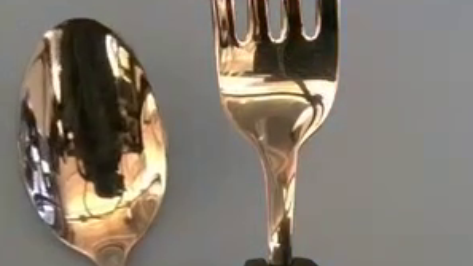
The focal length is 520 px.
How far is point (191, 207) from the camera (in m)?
0.14
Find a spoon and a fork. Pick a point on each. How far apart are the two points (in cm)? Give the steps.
Spoon: pixel (89, 128), depth ≈ 11.9 cm
Fork: pixel (277, 70), depth ≈ 10.6 cm
Difference across the image ≈ 4.3 cm
Depth difference = 11.9 - 10.6 = 1.3 cm
Total distance = √(difference across the image² + depth difference²) = √(4.3² + 1.3²) = 4.5 cm
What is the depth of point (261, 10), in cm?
10.6
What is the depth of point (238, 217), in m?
0.14
